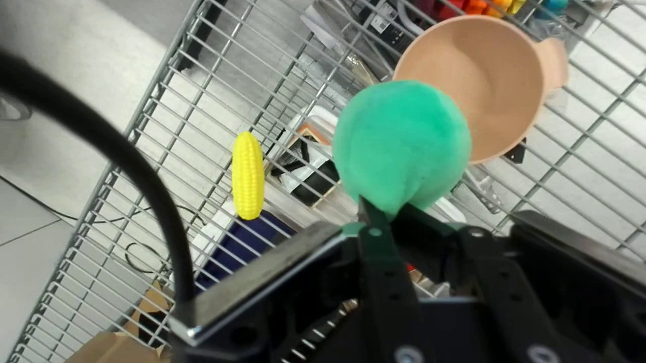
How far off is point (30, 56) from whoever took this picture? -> Its depth is about 1.137 m.
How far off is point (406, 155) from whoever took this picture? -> Its depth is about 0.162 m.
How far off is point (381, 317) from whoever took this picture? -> Its depth is about 0.078 m.
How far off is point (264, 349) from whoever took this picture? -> Its depth is about 0.087 m.
